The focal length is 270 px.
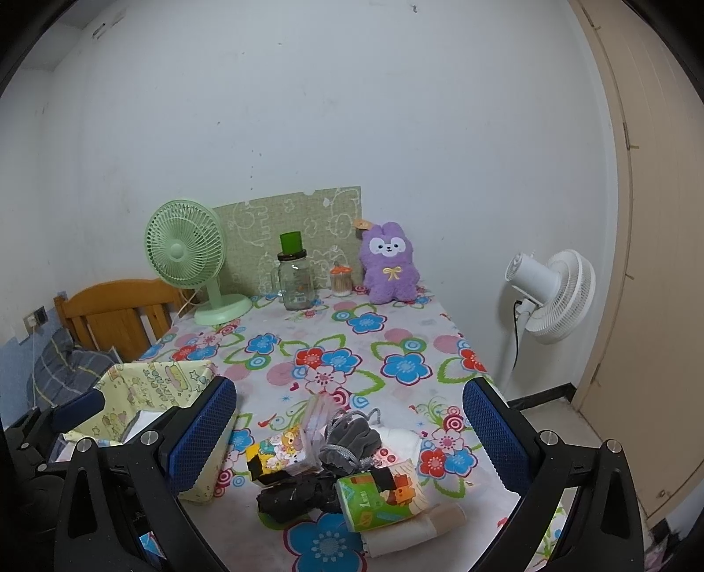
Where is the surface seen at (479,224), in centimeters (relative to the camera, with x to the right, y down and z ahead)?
(39.3, -23.4, 73.1)

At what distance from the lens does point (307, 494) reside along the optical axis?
7.76 inches

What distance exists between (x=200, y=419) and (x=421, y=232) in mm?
752

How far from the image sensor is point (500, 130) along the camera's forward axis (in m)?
0.612

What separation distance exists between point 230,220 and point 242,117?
0.314 m

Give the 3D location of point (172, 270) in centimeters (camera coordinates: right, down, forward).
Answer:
(-41.2, -7.2, 53.2)

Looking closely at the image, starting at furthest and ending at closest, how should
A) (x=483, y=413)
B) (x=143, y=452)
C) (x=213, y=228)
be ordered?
(x=213, y=228), (x=483, y=413), (x=143, y=452)

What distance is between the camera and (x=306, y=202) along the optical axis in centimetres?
70.7

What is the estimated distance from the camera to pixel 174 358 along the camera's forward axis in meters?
0.492

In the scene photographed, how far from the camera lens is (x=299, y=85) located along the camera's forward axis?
22.25 inches

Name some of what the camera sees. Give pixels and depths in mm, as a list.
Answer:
- white floor fan (549,295): 602 mm
- green tissue pack (378,497): 189 mm
- black rolled cloth (292,495): 199 mm
- grey drawstring pouch (349,442): 230 mm
- beige roll (422,526): 171 mm
- yellow cartoon-print box (159,391): 307 mm

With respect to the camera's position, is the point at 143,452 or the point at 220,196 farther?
the point at 220,196

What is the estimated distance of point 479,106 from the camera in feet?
1.915

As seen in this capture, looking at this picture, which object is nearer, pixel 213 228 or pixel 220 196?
pixel 213 228

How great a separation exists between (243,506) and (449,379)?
32.7cm

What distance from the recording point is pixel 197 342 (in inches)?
21.94

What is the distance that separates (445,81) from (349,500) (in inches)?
36.61

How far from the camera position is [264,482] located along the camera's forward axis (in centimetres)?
22.9
